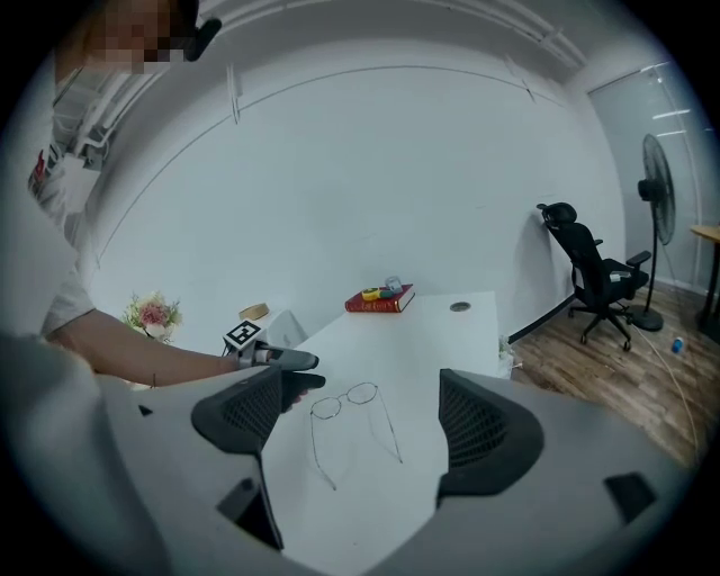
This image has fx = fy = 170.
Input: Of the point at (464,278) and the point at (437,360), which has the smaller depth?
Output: point at (437,360)
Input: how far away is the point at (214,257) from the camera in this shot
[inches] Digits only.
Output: 34.3
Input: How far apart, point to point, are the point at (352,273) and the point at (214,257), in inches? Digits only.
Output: 34.8
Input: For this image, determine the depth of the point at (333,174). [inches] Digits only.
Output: 31.5
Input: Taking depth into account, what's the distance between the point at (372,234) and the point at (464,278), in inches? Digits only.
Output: 24.2
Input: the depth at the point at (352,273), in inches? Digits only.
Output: 36.1
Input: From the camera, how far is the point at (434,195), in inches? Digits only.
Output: 32.8
